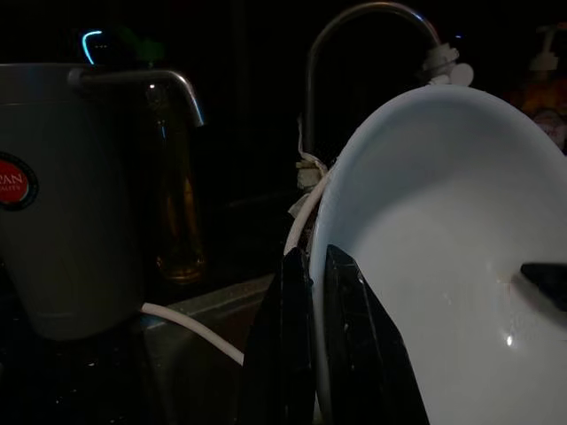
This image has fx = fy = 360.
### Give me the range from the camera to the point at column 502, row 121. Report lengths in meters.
0.136 m.

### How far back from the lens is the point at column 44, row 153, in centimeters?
28.2 cm.

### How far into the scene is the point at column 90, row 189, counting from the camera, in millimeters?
313 mm.

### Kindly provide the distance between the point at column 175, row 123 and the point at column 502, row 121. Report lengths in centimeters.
32.0 cm.

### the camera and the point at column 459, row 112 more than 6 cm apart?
Yes.

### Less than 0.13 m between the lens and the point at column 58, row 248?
No.

